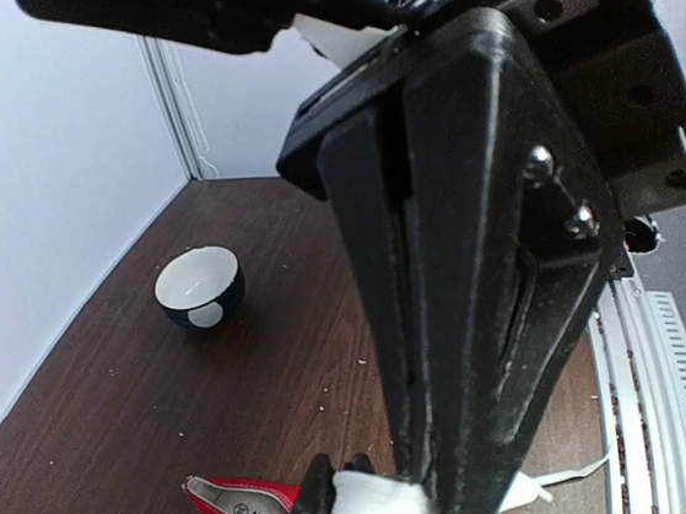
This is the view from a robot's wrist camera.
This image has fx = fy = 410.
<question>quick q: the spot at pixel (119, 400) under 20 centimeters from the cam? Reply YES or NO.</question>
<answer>NO.</answer>
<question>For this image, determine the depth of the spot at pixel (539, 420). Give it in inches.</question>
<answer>2.7 inches.</answer>
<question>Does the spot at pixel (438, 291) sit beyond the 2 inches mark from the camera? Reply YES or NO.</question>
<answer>YES.</answer>
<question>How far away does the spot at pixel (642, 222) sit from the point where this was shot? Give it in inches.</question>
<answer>20.0 inches.</answer>
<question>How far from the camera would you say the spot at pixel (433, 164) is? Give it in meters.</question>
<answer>0.065 meters.</answer>
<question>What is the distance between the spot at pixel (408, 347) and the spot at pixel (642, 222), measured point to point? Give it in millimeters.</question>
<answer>624 millimeters.</answer>
